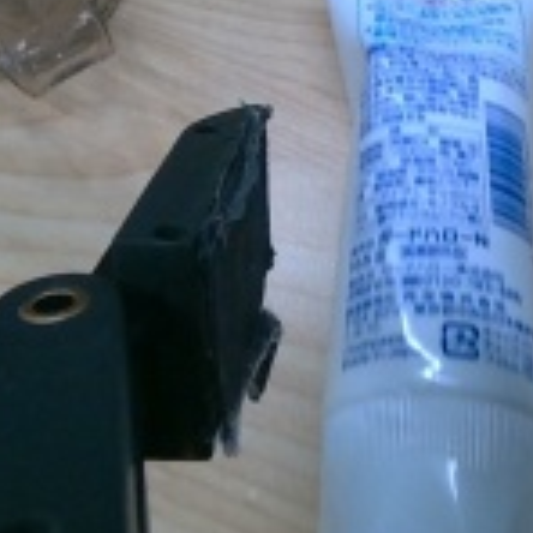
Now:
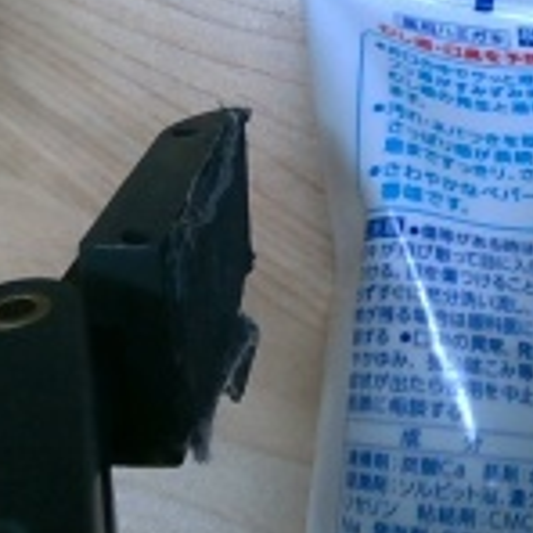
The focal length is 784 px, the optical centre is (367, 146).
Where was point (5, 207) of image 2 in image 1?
[135, 127]
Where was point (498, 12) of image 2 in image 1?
out of view
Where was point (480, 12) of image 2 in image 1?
out of view
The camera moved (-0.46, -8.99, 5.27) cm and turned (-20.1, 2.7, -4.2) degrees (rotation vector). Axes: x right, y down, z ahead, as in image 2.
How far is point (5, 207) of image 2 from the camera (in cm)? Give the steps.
In image 1: (135, 127)
Lens distortion: small
Without the rotation = (135, 127) rotated by (20.1, -2.7, 4.2) degrees = (87, -186)
Parallax in y = -186 - 207 = -393 px
Pixels from centre = -186 - 146 = -332 px
Depth = (focal length · move down - pixels from centre · move ahead) / parallax = (784 · (-8.99) - (-332) · 5.27) / (-393) = (-7048.16 - (-1749.64)) / (-393) = -5298.52 / (-393) = 13.5 cm
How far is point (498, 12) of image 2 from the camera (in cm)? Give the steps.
In image 1: out of view, so can't triangulate
Depth ≈ 12.8 cm
